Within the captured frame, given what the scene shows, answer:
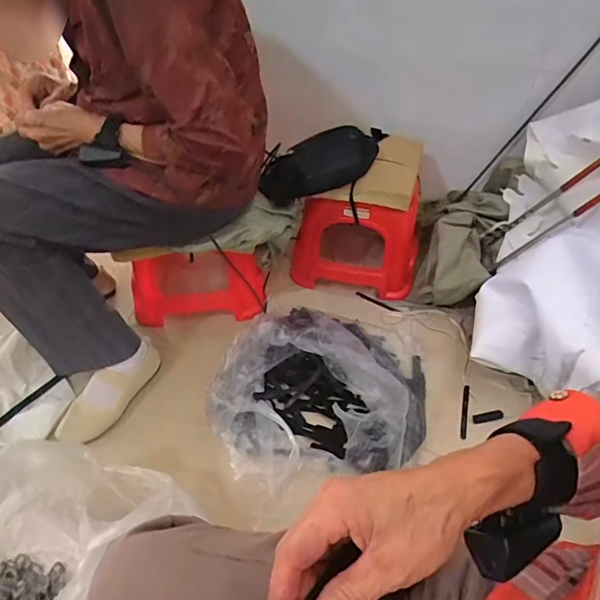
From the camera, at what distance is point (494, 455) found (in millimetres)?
279

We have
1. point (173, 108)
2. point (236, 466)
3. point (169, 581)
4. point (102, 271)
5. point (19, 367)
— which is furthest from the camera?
point (102, 271)

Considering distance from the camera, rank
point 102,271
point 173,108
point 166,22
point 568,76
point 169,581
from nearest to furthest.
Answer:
point 169,581 < point 166,22 < point 173,108 < point 102,271 < point 568,76

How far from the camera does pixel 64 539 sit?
0.583 m

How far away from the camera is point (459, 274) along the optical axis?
1.130 m

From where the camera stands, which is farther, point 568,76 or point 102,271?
point 568,76

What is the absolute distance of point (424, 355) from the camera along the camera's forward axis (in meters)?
1.073

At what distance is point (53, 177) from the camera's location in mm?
711

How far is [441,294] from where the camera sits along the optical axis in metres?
1.162

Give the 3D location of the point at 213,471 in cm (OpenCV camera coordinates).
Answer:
(-15.9, 31.4, 85.8)

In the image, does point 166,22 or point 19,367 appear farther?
point 19,367

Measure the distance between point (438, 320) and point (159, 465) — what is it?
722 millimetres

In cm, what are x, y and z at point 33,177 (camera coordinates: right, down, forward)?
(-40.1, -18.4, 70.2)

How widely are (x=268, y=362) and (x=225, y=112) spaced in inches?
18.90

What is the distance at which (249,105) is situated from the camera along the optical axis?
2.568 ft

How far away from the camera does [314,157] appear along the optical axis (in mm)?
1025

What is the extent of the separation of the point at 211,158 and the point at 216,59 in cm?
13.7

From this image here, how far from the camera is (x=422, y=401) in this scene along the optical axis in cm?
95.4

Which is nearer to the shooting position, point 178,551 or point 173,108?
point 178,551

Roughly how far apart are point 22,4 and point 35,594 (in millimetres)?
1240

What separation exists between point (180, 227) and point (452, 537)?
2.325 ft

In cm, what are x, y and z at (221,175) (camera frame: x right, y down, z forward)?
(-12.7, -20.2, 75.7)

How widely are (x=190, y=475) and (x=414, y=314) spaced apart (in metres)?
0.646
